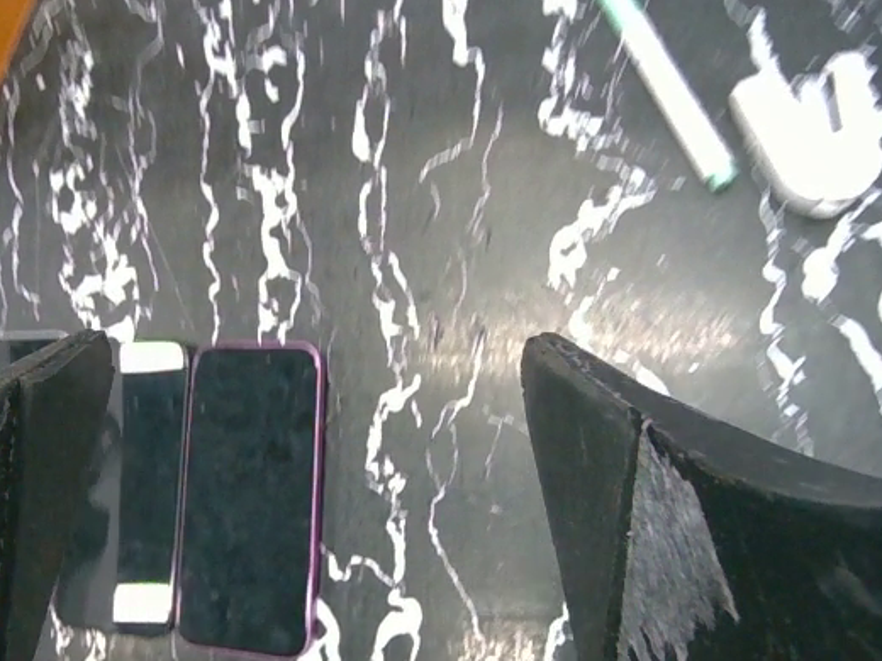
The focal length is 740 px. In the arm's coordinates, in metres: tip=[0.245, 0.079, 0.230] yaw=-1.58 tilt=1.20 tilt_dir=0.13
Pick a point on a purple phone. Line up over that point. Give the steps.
Purple phone: at (246, 560)
Spot straight below the gripper: (475, 428)
Gap right in the image ≈ -0.111 m
Gap up in the image ≈ -0.059 m
Image right, in the arm's axes = (cos(yaw), sin(yaw)) = (cos(-1.58), sin(-1.58)) = (-0.009, -1.000)
Image up, in the arm's axes = (-sin(yaw), cos(yaw)) = (1.000, -0.009)
Move = gap right × image right + gap up × image up = -0.111 × (-0.009, -1.000) + (-0.059) × (1.000, -0.009) = (-0.058, 0.112) m
Target = tip + move = (0.245, 0.079) + (-0.058, 0.112) = (0.187, 0.191) m
Length of the move = √((-0.058)² + 0.112²) = 0.126 m
Lined up to begin with (within 0.02 m)? 0.126 ≥ 0.02, so no
